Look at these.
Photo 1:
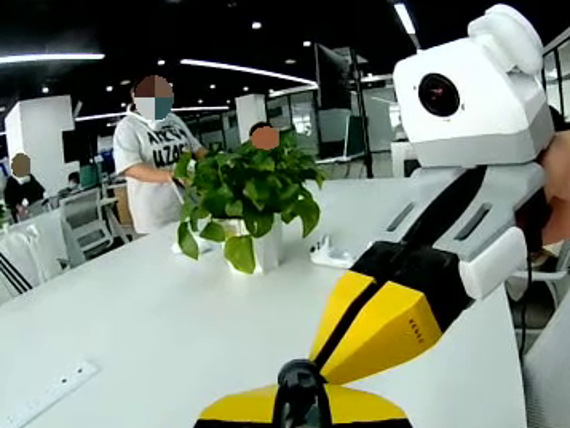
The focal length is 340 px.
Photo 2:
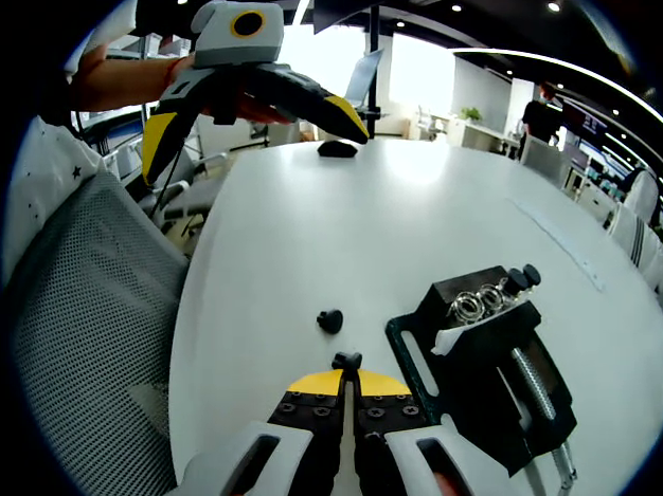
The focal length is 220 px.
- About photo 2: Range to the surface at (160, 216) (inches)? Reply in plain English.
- The camera sees the surface at (160, 216) at a depth of 46.2 inches.
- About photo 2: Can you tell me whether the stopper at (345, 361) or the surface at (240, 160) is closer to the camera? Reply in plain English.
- Between the stopper at (345, 361) and the surface at (240, 160), the lens is nearest to the stopper at (345, 361).
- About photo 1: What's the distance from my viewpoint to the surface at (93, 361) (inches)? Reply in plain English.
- The depth of the surface at (93, 361) is 17.6 inches.
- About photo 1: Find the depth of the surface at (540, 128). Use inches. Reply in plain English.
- The depth at the surface at (540, 128) is 4.9 inches.
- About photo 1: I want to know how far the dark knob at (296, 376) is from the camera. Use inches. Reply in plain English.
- The depth of the dark knob at (296, 376) is 4.5 inches.
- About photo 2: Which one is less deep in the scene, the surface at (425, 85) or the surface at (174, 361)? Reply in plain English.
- Comparing the surface at (425, 85) and the surface at (174, 361), the smaller distance from the camera belongs to the surface at (174, 361).
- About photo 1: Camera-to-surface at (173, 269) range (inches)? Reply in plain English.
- The depth of the surface at (173, 269) is 33.4 inches.
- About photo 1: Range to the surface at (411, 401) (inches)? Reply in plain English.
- The distance between the lens and the surface at (411, 401) is 12.2 inches.
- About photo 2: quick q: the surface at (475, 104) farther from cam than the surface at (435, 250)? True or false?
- True
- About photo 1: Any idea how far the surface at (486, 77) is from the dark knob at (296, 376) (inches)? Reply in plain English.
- The straight-line distance between the surface at (486, 77) and the dark knob at (296, 376) is 5.9 inches.
